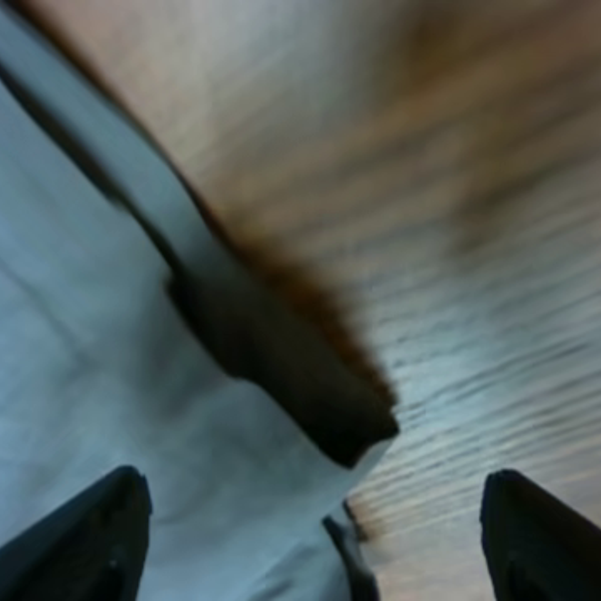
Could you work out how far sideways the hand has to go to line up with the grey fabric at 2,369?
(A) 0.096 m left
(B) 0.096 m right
(A) 0.096 m left
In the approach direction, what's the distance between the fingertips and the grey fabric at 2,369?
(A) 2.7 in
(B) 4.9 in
(A) 2.7 in
